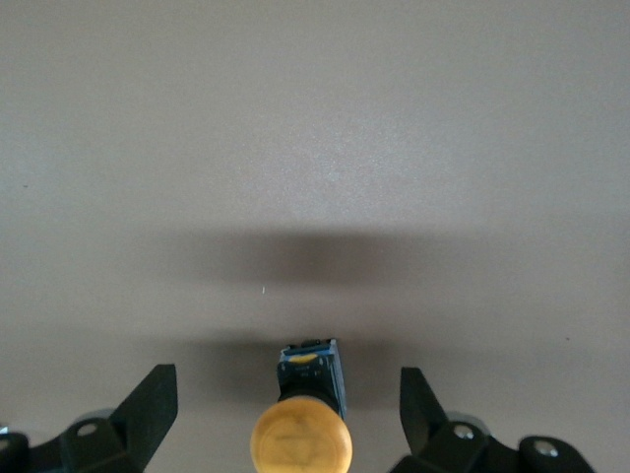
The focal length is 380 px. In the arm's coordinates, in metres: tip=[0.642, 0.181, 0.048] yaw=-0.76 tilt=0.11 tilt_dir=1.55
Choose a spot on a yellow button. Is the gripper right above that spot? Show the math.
Yellow button: at (300, 444)
Spot straight below the gripper: (292, 376)
Error right in the image ~ 0.006 m
Error up in the image ~ -0.014 m
Image right, in the arm's axes = (cos(yaw), sin(yaw)) = (cos(-0.76), sin(-0.76)) = (0.725, -0.689)
Image up, in the arm's axes = (-sin(yaw), cos(yaw)) = (0.689, 0.725)
Move = error right * image right + error up * image up = 0.006 * (0.725, -0.689) + (-0.014) * (0.689, 0.725) = (-0.005, -0.014) m
Target = tip + move = (0.642, 0.181) + (-0.005, -0.014) = (0.637, 0.167) m
Distance to move = sqrt((-0.005)**2 + (-0.014)**2) = 0.015 m
Lined up (within 0.02 m)? 0.015 < 0.02, so yes
